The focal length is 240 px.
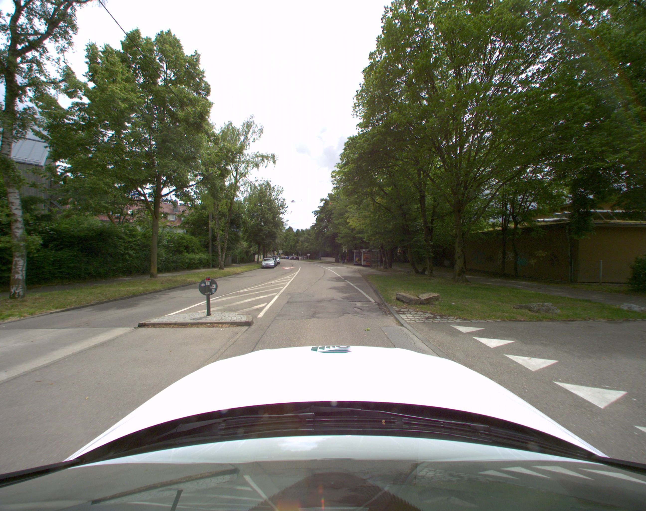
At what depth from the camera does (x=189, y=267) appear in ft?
76.1

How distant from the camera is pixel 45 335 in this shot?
15.6 ft

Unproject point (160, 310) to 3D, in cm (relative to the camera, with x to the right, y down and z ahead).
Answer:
(-483, 161, 700)

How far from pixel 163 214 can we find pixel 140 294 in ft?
25.0

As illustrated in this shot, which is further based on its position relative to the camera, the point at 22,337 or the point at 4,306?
the point at 4,306

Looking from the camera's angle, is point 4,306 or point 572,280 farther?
point 572,280

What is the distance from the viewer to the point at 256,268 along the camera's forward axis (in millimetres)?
31642

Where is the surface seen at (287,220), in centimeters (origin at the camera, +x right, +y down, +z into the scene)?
(-824, -679, 4934)

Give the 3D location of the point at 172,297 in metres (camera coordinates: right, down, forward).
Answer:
(-5.96, 1.66, 9.31)

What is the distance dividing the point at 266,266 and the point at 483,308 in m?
28.7

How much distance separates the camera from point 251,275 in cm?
2028

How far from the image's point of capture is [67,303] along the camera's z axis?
7293mm

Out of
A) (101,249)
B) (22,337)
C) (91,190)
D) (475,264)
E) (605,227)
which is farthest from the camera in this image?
(475,264)

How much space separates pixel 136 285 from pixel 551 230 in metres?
25.2

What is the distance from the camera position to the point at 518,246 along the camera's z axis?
16908 millimetres

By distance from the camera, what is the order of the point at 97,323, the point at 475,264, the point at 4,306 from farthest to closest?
the point at 475,264, the point at 4,306, the point at 97,323

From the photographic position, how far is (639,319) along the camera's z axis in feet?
19.3

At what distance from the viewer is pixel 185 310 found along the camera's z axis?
6927 millimetres

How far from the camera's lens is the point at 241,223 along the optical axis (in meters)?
32.6

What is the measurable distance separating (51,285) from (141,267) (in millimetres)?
5379

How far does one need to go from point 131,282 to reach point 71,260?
292 cm

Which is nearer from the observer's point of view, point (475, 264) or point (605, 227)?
point (605, 227)

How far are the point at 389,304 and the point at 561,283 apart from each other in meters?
14.3
